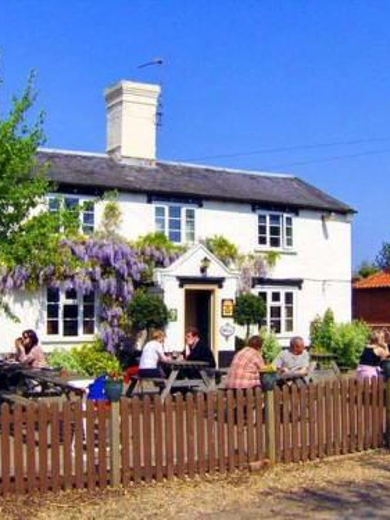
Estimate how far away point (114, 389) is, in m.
8.40
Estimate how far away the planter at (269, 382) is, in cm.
922.7
